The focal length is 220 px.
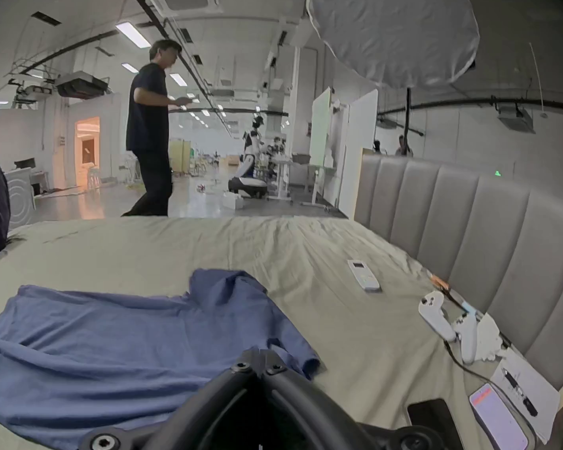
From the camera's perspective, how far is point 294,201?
4.100 m

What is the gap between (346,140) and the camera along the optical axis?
11.052 feet

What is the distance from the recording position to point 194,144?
642.5 cm

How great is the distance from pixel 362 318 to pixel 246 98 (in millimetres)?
7913

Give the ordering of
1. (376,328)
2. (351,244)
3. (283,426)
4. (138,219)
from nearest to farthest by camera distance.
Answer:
(283,426) < (376,328) < (351,244) < (138,219)

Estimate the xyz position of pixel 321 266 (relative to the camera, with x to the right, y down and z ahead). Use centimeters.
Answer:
(11.0, 11.0, 59.6)

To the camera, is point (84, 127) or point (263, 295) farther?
point (84, 127)

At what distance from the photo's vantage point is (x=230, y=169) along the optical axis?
21.395 ft

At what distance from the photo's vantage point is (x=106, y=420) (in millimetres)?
132

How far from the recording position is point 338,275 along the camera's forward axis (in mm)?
555

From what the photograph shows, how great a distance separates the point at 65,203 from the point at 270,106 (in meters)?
6.333

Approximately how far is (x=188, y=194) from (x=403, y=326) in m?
4.430

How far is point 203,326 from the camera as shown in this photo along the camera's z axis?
12.97 inches

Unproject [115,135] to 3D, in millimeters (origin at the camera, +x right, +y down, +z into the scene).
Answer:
(-4901, -2921, 5281)

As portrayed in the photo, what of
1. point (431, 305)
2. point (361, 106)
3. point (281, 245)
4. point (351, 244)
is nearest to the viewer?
point (431, 305)

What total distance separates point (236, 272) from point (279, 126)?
7.095m

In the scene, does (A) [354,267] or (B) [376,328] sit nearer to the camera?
(B) [376,328]

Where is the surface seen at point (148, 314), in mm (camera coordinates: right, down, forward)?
(-237, 154, 329)

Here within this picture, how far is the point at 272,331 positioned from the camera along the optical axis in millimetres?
327

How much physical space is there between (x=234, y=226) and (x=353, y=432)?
2.797 feet

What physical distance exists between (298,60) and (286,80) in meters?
1.184

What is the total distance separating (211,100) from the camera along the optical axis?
261.49 inches
